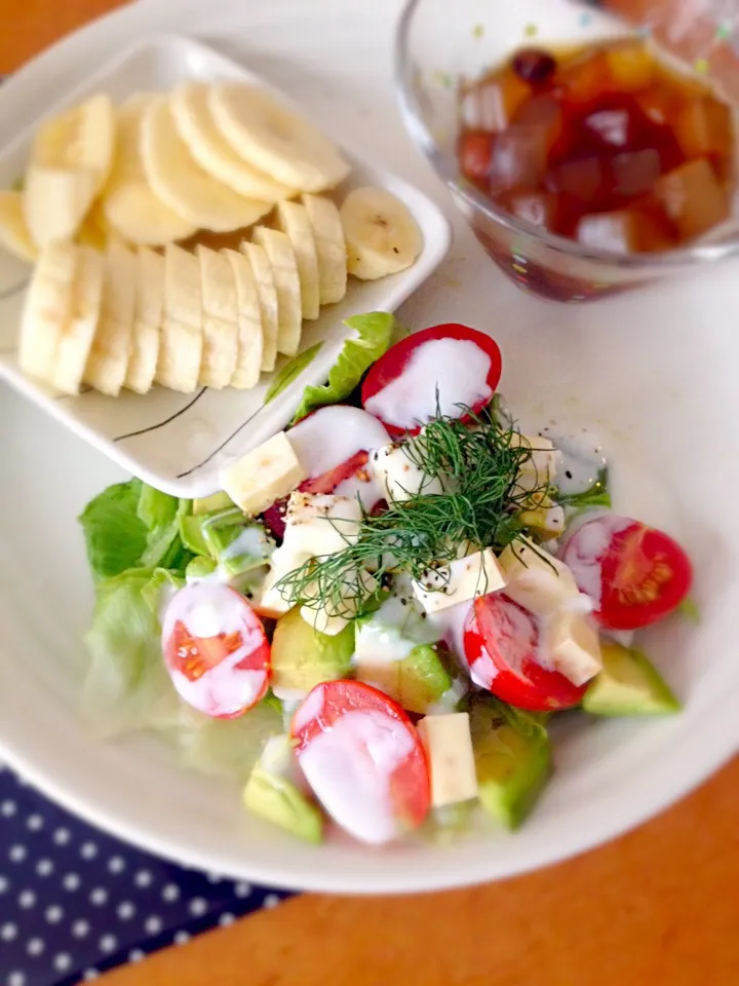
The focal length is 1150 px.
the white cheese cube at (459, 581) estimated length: 0.017 metres
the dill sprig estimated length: 0.052 metres
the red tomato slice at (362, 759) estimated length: 0.031 metres
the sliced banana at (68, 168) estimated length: 0.035 metres
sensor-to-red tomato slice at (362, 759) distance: 0.210 metres
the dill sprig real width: 0.024 metres
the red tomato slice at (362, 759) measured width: 0.022 metres
